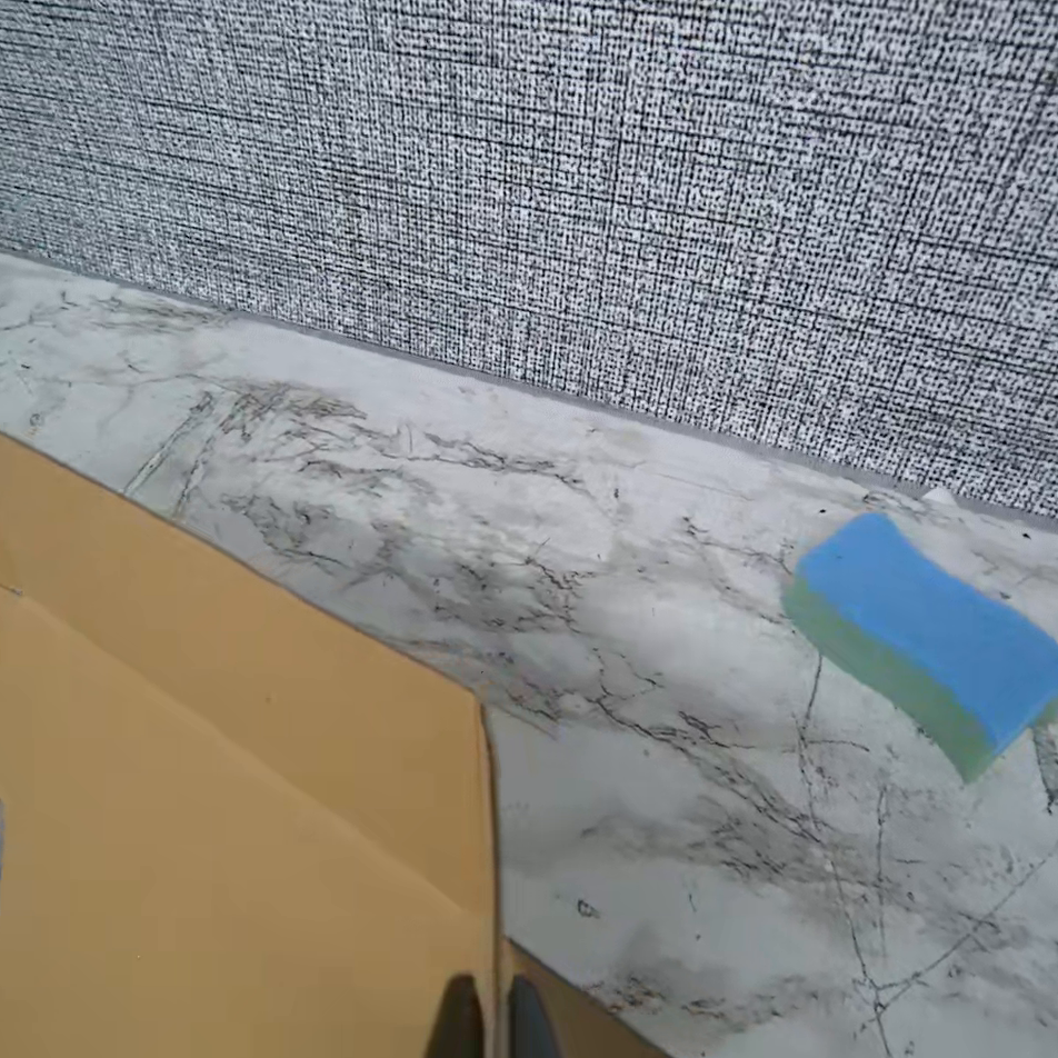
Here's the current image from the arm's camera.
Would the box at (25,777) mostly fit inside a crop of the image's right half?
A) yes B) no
B

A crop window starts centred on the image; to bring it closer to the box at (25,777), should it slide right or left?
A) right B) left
B

